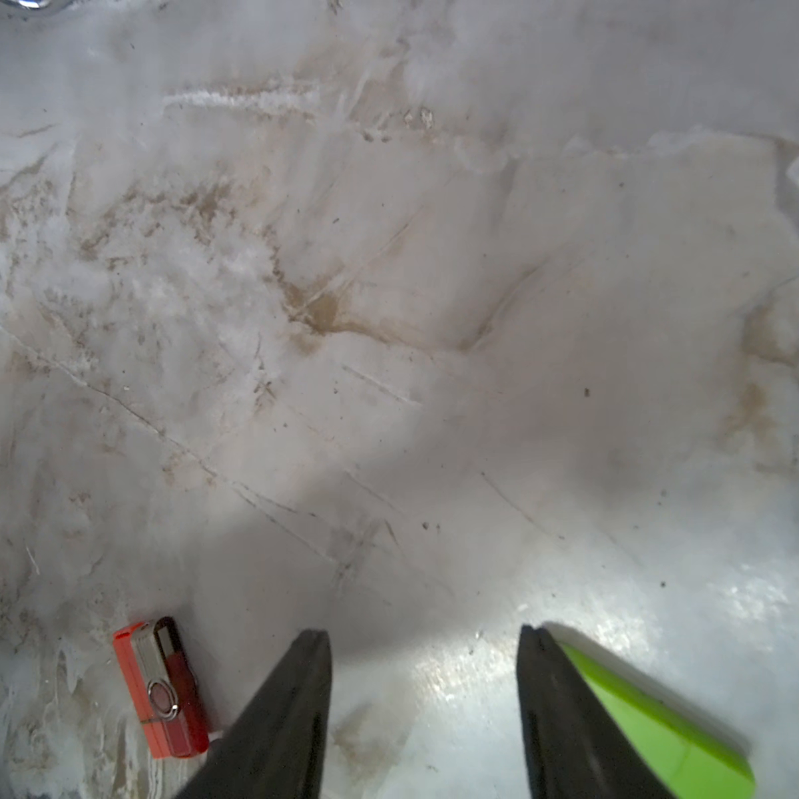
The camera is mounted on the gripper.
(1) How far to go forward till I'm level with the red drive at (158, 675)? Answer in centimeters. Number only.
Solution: 5.7
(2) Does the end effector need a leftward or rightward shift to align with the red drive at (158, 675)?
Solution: left
